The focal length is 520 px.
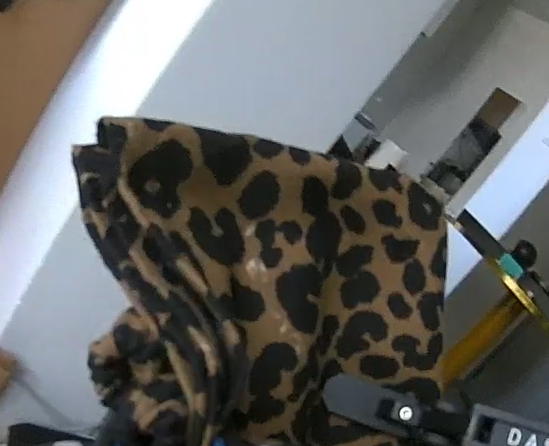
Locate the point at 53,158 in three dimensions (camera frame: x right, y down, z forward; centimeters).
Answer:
(-29.1, -9.4, 64.0)

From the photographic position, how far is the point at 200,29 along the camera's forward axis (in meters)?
0.484

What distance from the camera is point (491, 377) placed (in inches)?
101.84

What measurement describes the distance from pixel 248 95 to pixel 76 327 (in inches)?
14.33

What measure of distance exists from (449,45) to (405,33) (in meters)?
3.190

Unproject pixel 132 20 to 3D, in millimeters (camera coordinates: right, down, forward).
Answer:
(-167, -264, 602)

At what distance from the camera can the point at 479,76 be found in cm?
311.1

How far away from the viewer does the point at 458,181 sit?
135.73 inches

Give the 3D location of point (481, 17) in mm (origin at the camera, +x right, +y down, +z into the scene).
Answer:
(1475, -1436, 3164)

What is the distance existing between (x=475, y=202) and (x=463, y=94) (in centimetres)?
141.7

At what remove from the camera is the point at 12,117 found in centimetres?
73.0

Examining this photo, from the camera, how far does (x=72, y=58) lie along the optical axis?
2.377 feet

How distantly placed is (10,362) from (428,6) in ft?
2.203

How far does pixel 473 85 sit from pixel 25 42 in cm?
307.0

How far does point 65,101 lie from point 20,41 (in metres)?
0.129

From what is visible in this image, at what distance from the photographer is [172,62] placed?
49.2 cm

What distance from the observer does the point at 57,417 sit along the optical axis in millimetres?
692

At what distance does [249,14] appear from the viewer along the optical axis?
49.2 cm
